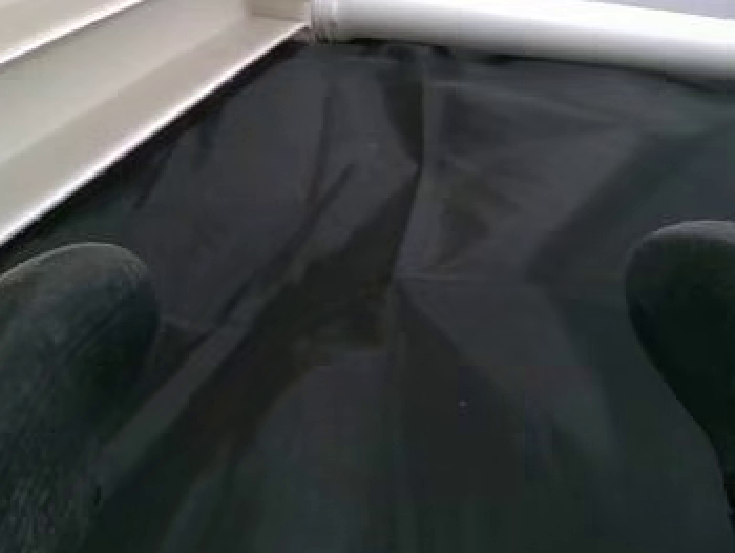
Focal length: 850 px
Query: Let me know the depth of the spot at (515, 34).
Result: 47.1 centimeters
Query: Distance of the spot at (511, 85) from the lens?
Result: 41.7 centimeters
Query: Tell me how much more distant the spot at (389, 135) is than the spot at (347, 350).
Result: 12.4 centimeters
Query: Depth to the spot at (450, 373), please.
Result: 21.2 centimeters
